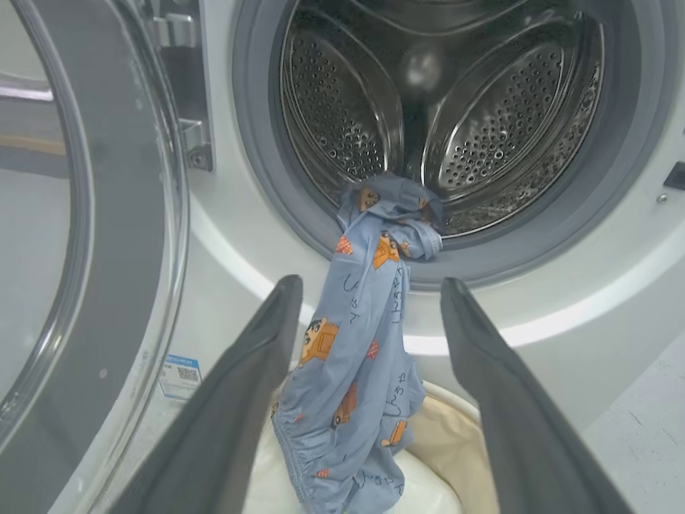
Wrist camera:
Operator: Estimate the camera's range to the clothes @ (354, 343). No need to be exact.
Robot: 32 cm
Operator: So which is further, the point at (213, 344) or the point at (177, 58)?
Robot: the point at (213, 344)
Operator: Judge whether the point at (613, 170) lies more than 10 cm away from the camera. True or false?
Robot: true
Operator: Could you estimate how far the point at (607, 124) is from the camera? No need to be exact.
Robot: 24 cm
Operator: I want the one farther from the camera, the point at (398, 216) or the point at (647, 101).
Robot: the point at (398, 216)
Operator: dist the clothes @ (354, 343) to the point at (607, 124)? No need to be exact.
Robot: 27 cm
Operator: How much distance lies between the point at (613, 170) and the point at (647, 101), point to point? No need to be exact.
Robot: 5 cm
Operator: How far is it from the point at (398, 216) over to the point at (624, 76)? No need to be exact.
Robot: 22 cm
